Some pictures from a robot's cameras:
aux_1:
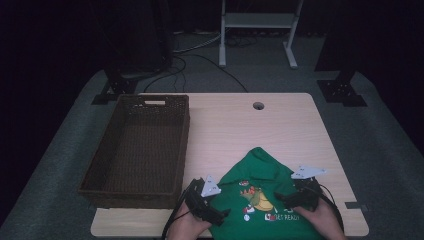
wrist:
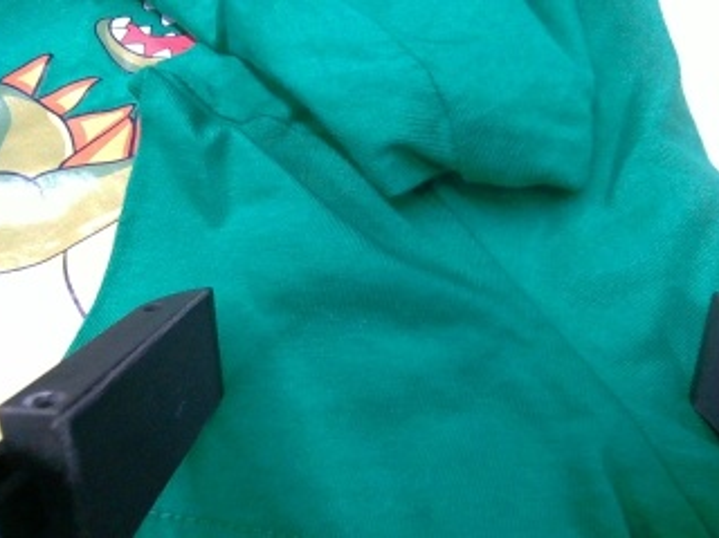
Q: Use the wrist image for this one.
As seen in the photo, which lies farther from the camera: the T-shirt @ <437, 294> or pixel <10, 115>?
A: pixel <10, 115>
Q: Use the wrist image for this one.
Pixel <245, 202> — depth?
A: 9.6 cm
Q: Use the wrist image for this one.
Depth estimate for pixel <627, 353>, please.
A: 7.8 cm
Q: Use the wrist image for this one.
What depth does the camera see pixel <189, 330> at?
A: 7.4 cm
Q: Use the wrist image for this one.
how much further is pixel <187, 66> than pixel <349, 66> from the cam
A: 2.7 cm
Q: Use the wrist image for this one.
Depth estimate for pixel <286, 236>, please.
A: 9.0 cm
